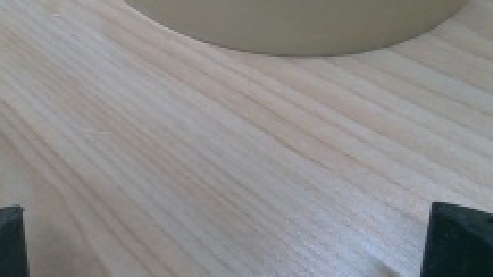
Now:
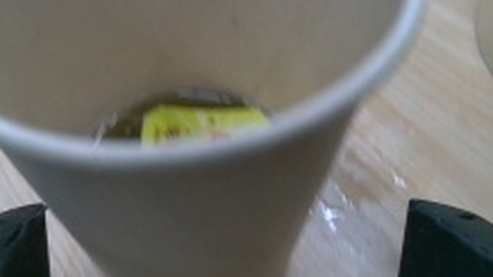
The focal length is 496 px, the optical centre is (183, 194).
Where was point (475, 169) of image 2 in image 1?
[56, 57]
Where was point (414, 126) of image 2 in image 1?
out of view
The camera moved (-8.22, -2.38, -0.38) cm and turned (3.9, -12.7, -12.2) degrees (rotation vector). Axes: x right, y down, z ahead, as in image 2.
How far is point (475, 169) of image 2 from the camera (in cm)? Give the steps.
Same point in image 1: (56, 57)
Lens distortion: small
Corrected for the turn = (56, 57) rotated by (-3.9, 12.7, 12.2) degrees = (196, 84)
Shift in x = 196 - 475 = -279 px
Pixels from centre = 196 - 183 = 13 px
Depth = (focal length * move right - pixels from centre * move ahead) / shift = (496 * (-8.22) - 13 * (-0.38)) / (-279) = (-4077.12 - (-4.94)) / (-279) = -4072.18 / (-279) = 14.6 cm
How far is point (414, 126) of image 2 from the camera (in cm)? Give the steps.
Same point in image 1: out of view, so can't triangulate
Depth by eye: about 15.5 cm
